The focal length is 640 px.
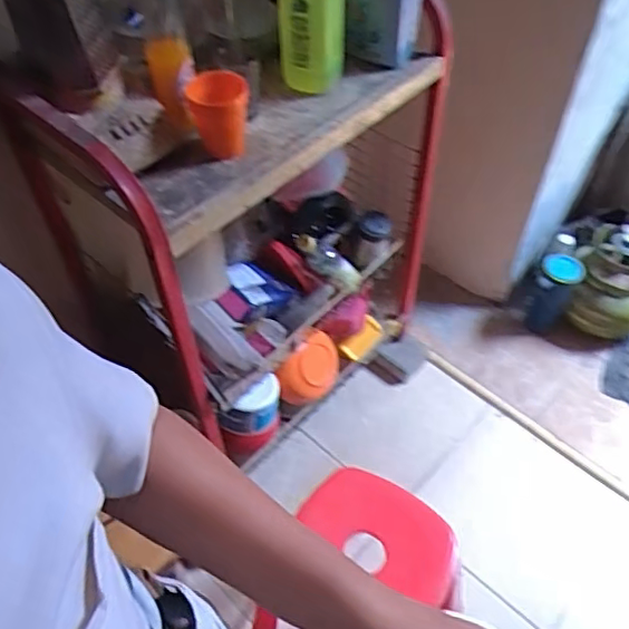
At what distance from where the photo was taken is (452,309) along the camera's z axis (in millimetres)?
1984

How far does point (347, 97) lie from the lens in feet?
3.71

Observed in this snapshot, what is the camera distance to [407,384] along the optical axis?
178.3 centimetres

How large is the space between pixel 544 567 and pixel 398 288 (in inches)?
29.36

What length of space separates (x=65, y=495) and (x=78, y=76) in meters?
0.78

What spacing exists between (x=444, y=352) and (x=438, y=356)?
21 millimetres

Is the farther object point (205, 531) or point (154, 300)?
point (154, 300)

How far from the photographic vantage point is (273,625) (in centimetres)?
135.2

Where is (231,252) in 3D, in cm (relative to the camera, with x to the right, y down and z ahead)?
(-18.4, -13.7, 142.2)

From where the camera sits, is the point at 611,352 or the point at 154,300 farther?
the point at 611,352

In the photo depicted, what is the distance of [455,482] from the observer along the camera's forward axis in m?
1.65

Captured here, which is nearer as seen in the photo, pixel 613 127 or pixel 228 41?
pixel 228 41

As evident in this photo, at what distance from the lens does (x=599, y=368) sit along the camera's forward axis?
1.78 m

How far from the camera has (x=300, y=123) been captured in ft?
3.59

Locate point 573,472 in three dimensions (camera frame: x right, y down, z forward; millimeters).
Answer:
(643, 391, 1593)

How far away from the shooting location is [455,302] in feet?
6.78

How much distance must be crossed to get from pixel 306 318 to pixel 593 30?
864 millimetres

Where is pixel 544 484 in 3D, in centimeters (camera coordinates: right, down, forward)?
(57.1, 42.2, 159.3)

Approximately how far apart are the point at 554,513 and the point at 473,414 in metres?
0.31

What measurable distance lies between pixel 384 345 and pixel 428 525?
31.56 inches

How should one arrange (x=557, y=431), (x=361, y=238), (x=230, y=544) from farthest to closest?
(x=557, y=431) → (x=361, y=238) → (x=230, y=544)

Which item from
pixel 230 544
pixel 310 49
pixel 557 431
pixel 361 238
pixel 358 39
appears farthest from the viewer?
pixel 557 431

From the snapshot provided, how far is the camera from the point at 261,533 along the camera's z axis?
0.44 metres
